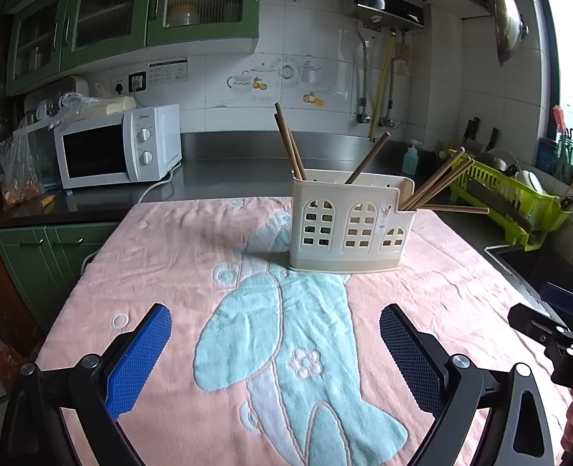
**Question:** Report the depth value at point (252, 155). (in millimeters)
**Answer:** About 1100 millimeters

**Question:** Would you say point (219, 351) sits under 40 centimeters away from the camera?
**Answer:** Yes

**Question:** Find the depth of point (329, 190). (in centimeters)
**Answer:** About 33.1 centimeters

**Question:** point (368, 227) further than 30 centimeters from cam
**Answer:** Yes

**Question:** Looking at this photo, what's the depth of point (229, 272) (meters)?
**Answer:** About 0.381 meters

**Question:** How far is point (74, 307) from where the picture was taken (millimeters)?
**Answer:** About 265 millimeters

